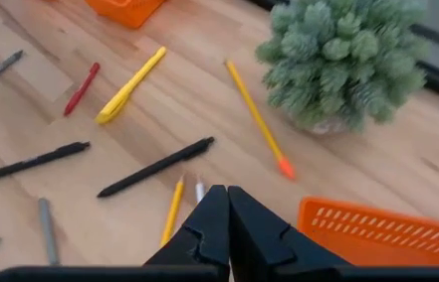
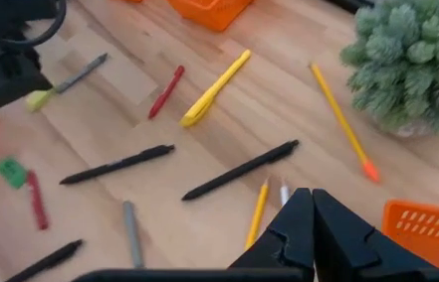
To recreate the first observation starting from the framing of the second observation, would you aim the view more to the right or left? Right.
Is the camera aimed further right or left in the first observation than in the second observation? Right.
